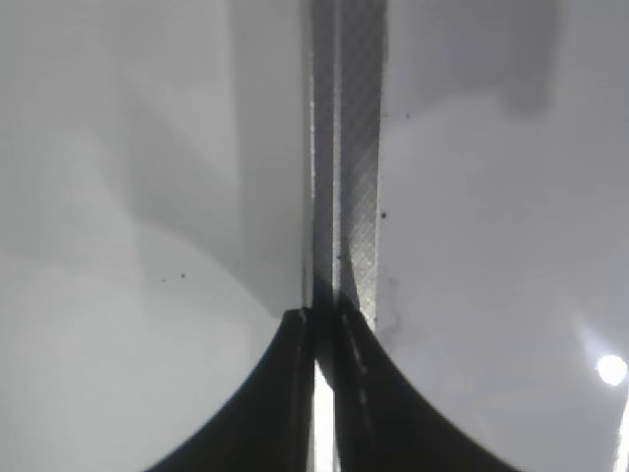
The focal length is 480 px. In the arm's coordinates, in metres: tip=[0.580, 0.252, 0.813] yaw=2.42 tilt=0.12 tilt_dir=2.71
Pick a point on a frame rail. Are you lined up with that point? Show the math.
Frame rail: at (346, 147)
Where the gripper would land: (317, 325)
Gap right in the image ≈ 0.005 m
Gap up in the image ≈ 0.051 m
Image right, in the arm's axes = (cos(yaw), sin(yaw)) = (cos(2.42), sin(2.42)) = (-0.751, 0.661)
Image up, in the arm's axes = (-sin(yaw), cos(yaw)) = (-0.661, -0.751)
Move = gap right · image right + gap up · image up = 0.005 · (-0.751, 0.661) + 0.051 · (-0.661, -0.751) = (-0.037, -0.035) m
Target = tip + move = (0.580, 0.252) + (-0.037, -0.035) = (0.543, 0.217) m
Length of the move = √((-0.037)² + (-0.035)²) = 0.051 m
Lined up (within 0.02 m)? 0.051 ≥ 0.02, so no
